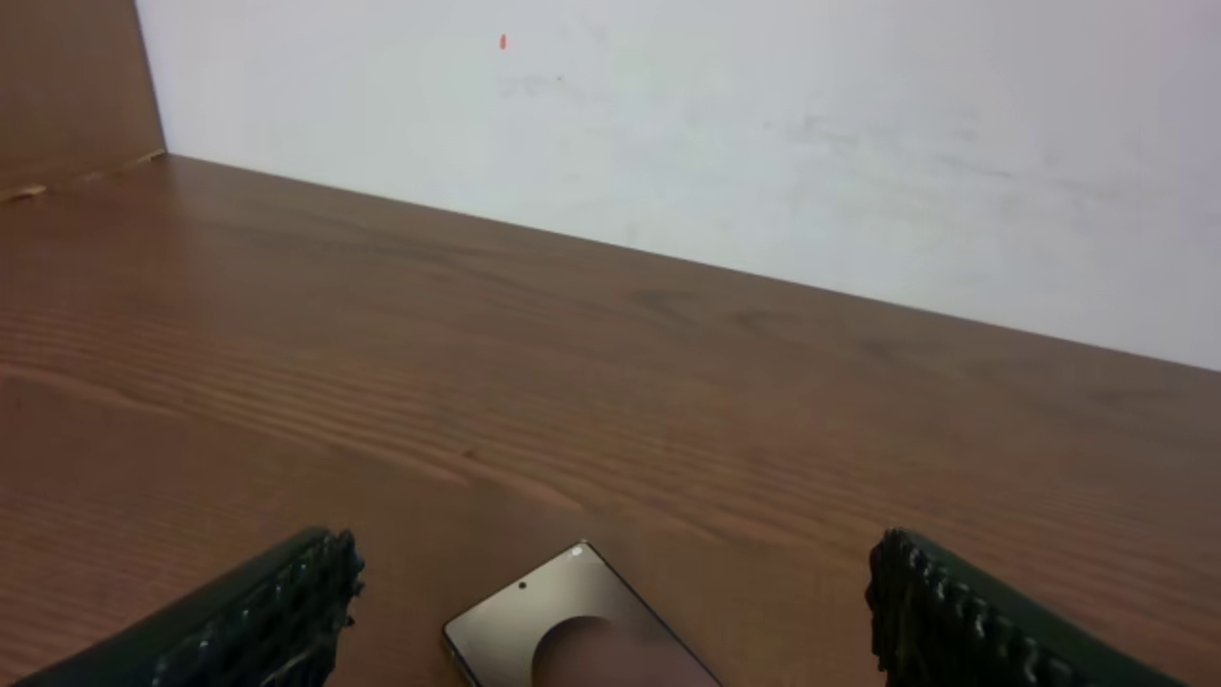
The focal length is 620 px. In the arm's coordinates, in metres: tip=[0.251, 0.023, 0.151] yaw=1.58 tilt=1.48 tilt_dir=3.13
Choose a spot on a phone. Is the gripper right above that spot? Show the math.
Phone: pixel (565, 630)
Spot straight below the gripper: below the image
Offset right in the image ≈ 0.005 m
Offset up in the image ≈ 0.090 m
Image right, in the arm's axes = (cos(yaw), sin(yaw)) = (cos(1.58), sin(1.58)) = (-0.009, 1.000)
Image up, in the arm's axes = (-sin(yaw), cos(yaw)) = (-1.000, -0.009)
Move = offset right × image right + offset up × image up = 0.005 × (-0.009, 1.000) + 0.090 × (-1.000, -0.009) = (-0.090, 0.004) m
Goal = tip + move = (0.251, 0.023) + (-0.090, 0.004) = (0.161, 0.027) m
Length of the move = √((-0.090)² + 0.004²) = 0.090 m
Lined up (within 0.02 m)? 0.090 ≥ 0.02, so no
